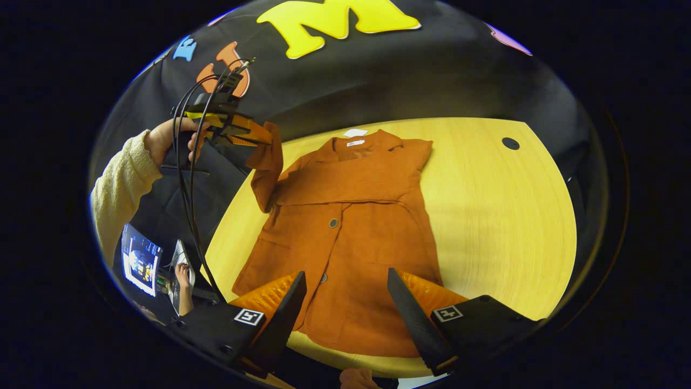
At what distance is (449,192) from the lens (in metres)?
0.295

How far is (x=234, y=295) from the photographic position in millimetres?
331

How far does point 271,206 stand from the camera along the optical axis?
0.474 metres

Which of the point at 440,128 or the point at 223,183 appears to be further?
the point at 223,183

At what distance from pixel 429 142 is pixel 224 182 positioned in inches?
39.16

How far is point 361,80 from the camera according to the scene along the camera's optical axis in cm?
36.9

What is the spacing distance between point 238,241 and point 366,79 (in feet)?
2.162

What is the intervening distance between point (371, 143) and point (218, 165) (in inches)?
31.99

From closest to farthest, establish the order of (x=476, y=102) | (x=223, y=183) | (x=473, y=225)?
(x=473, y=225), (x=476, y=102), (x=223, y=183)

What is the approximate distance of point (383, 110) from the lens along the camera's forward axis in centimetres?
48.1

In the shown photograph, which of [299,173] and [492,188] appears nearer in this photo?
[492,188]

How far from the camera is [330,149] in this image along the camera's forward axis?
0.515m

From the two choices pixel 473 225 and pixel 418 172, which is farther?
pixel 418 172

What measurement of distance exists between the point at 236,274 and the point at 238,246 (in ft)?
0.347

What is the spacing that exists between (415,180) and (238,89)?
667 millimetres

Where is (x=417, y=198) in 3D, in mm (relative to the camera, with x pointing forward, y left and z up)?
(309, -134, 2)

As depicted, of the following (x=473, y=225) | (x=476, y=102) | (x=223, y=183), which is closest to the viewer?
(x=473, y=225)

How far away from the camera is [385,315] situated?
0.204 m

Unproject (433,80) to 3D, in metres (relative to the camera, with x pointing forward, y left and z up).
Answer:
(0.313, -0.231, 0.356)

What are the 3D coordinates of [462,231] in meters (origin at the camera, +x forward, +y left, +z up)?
(0.240, -0.195, -0.062)

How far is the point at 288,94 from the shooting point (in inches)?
17.45

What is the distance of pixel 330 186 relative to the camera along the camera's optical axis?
412 mm

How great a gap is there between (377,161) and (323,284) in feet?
1.077
